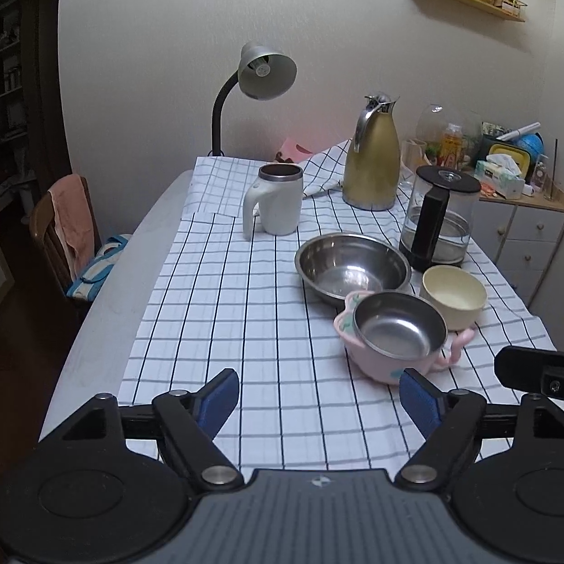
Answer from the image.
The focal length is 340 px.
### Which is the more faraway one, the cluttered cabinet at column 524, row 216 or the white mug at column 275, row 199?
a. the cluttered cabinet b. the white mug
a

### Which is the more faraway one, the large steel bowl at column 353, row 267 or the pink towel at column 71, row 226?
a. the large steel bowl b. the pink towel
b

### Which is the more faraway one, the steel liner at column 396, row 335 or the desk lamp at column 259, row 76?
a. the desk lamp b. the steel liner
a

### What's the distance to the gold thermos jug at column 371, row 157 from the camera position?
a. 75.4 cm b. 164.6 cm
a

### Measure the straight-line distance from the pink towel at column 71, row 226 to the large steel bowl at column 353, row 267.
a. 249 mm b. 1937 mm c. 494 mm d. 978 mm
d

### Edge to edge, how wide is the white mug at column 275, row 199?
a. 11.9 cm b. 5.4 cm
a

